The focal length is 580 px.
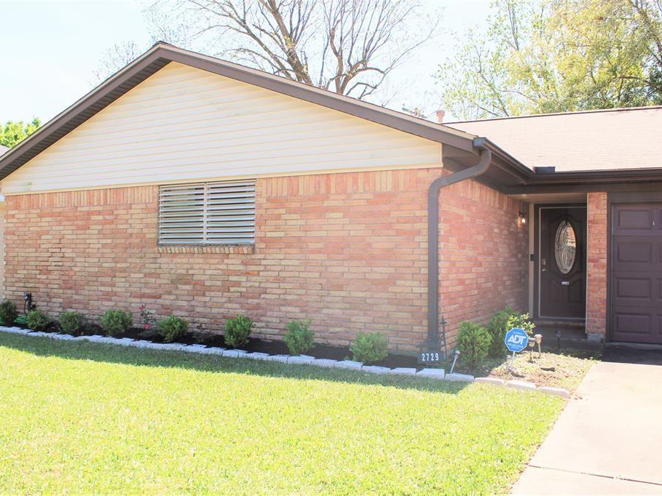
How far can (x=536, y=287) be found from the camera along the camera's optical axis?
11790mm

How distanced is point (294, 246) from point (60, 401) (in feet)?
12.9

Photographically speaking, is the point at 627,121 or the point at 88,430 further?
the point at 627,121

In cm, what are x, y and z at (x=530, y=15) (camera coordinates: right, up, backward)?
(927, 1081, -2707)

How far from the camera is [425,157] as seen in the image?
760cm

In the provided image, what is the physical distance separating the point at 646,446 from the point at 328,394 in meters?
2.81

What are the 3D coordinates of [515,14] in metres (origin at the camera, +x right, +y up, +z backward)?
(8.73, 11.05, -27.50)

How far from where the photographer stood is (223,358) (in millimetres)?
7726

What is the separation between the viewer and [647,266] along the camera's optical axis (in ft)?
30.8

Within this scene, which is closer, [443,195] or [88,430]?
[88,430]

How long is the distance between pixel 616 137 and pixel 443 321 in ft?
19.2

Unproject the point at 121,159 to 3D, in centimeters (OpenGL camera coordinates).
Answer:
(-371, 156, -1025)

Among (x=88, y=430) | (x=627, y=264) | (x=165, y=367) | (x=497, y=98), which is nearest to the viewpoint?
(x=88, y=430)

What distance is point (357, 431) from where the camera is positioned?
471 cm

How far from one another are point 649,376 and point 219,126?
7.00 metres

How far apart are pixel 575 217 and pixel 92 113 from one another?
30.6 ft

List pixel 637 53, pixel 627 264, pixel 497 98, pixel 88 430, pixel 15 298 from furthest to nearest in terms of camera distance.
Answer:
pixel 497 98 > pixel 637 53 > pixel 15 298 > pixel 627 264 > pixel 88 430

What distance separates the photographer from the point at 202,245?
9488mm

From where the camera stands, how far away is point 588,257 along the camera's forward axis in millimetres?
9634

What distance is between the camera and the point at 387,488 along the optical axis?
368 centimetres

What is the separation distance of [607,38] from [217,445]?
24.0m

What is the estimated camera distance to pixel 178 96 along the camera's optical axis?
9720 millimetres

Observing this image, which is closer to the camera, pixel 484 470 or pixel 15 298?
pixel 484 470
